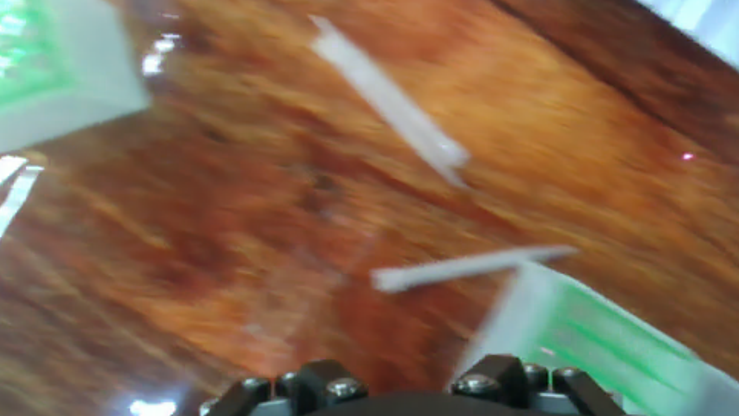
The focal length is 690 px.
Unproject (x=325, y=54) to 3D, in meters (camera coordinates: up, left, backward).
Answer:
(0.117, 0.034, -0.523)

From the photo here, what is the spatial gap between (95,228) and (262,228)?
0.124m

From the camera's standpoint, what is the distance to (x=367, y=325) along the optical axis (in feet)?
1.726

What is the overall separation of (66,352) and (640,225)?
439 mm

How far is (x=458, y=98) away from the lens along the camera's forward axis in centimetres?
51.7

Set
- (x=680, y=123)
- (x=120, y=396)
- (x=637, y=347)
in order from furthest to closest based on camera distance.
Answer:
(x=120, y=396), (x=680, y=123), (x=637, y=347)

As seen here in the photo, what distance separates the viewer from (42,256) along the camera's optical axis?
54.0 cm

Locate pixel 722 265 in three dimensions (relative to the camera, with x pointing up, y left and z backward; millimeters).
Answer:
(-43, -266, -507)

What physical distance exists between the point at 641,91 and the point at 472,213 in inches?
6.26

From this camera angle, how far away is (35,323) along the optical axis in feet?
1.778

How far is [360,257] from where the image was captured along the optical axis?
52.5cm

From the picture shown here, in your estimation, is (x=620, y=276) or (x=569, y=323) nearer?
(x=569, y=323)

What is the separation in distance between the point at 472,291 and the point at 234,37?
0.262 metres

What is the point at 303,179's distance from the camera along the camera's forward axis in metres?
0.526

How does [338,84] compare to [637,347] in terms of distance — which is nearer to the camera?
[637,347]

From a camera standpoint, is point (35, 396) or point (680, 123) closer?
point (680, 123)

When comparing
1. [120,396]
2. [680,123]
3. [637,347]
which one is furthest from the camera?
[120,396]

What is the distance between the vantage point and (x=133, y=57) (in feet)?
1.748

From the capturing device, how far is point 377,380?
0.527 metres

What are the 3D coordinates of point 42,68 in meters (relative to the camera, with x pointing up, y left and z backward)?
(0.079, 0.182, -0.400)

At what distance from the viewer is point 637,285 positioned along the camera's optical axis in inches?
20.13

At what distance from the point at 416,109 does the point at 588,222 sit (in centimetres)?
15.5

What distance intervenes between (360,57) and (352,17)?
3.1cm
